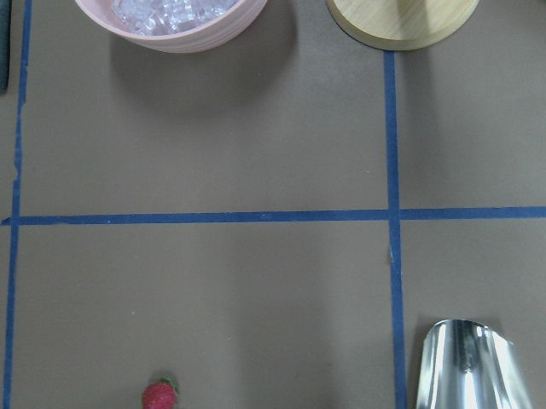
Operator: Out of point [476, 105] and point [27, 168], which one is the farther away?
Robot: point [27, 168]
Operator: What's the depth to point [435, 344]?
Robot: about 34.2 cm
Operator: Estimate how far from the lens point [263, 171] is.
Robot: about 39.0 cm
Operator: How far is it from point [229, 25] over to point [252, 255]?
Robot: about 20.8 cm
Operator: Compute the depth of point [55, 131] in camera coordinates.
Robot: about 43.1 cm
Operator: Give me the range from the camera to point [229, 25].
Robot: about 33.2 cm
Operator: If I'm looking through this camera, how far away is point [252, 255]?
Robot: about 38.5 cm
